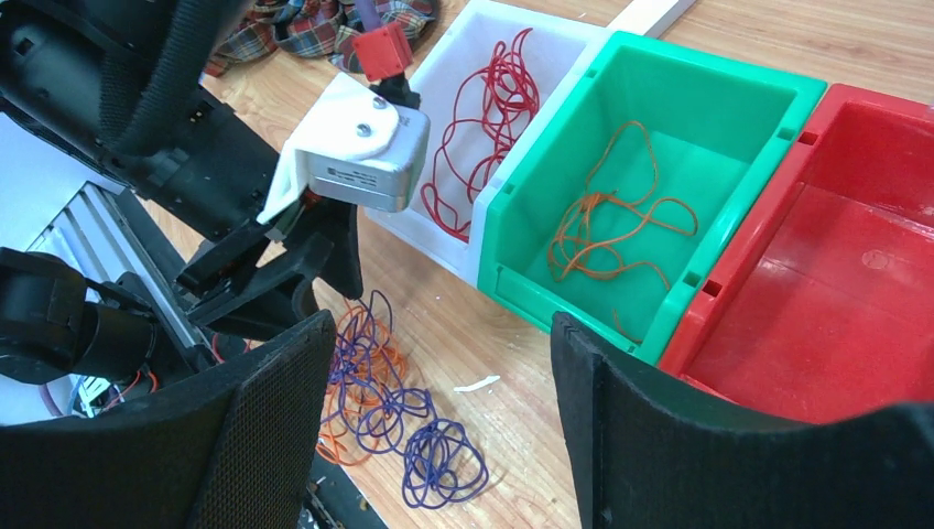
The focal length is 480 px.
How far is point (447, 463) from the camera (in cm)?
31.3
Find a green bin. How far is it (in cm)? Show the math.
Pixel: (721, 109)
Endpoints: (544, 330), (716, 56)
Size in pixels = √((716 − 544)² + (330 − 56)²) = 324 px
Physical size ≈ 18.2 cm
Depth = focal length × physical size / size in pixels = 480 × 18.2 / 324 = 27.0 cm
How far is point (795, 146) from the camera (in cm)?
22.9
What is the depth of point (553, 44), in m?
0.322
